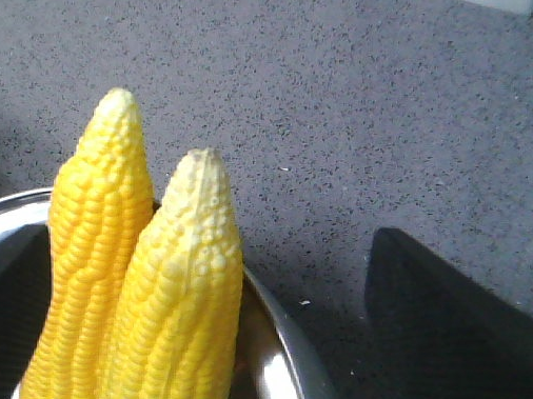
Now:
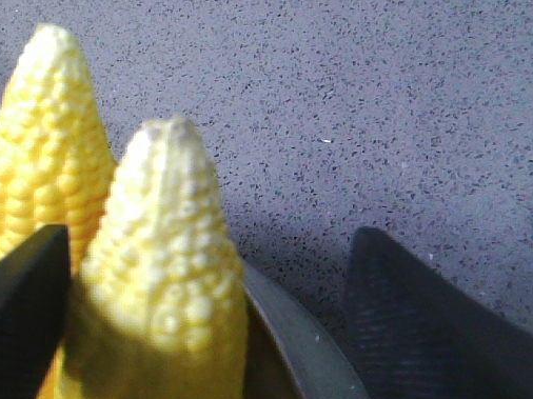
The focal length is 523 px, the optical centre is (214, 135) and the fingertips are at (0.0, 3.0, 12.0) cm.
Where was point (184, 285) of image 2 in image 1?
[210, 247]
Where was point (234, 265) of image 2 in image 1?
[237, 238]
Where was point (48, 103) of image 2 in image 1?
[117, 138]
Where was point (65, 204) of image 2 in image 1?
[124, 205]
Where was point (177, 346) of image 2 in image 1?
[205, 284]
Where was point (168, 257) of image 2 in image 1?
[202, 230]
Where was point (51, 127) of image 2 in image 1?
[117, 154]
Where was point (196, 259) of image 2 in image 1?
[217, 231]
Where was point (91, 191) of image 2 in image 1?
[139, 196]
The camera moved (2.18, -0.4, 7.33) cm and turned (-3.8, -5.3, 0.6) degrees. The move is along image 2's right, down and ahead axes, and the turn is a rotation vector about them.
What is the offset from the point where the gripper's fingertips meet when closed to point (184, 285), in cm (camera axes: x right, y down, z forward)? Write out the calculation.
Same point in image 1: (210, 247)
Lens distortion: small
Without the rotation = (210, 247) rotated by (3.8, 5.3, -0.6) degrees = (259, 211)
Parallax in x = 259 - 184 = 75 px
Pixels from centre = 259 - 214 = 45 px
Depth = (focal length × move right - pixels from centre × move ahead) / parallax = (523 × 2.18 - 45 × 7.33) / 75 = (1140.14 - 329.85) / 75 = 810.29 / 75 = 10.8 cm
Right of the camera = (x - centre x) × depth / focal length = (184 - 214) × 10.8 / 523 = -0.6 cm
Down from the camera = (y - centre y) × depth / focal length = (285 - 135) × 10.8 / 523 = 3.1 cm
Offset = (right, down, depth) - fingertips = (-0.6, 3.1, 10.8) - (0.0, 3.0, 12.0) = (-0.6, 0.1, -1.2) cm
Is that point where the fingertips would close? yes
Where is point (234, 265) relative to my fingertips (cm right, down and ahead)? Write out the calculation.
Same point in image 1: (237, 238)
Lens distortion: small
Without the rotation = (237, 238) rotated by (3.8, 5.3, -0.6) degrees = (286, 203)
Parallax in y = 203 - 265 = -62 px
Pixels from centre = 203 - 135 = 68 px
Depth = (focal length × move down - pixels from centre × move ahead) / parallax = (523 × (-0.4) - 68 × 7.33) / (-62) = (-209.2 - 498.44) / (-62) = -707.64 / (-62) = 11.4 cm
Right of the camera = (x - centre x) × depth / focal length = (234 - 214) × 11.4 / 523 = 0.4 cm
Down from the camera = (y - centre y) × depth / focal length = (265 - 135) × 11.4 / 523 = 2.8 cm
Offset = (right, down, depth) - fingertips = (0.4, 2.8, 11.4) - (0.0, 3.0, 12.0) = (0.4, -0.2, -0.6) cm
Is that point where the fingertips would close? yes
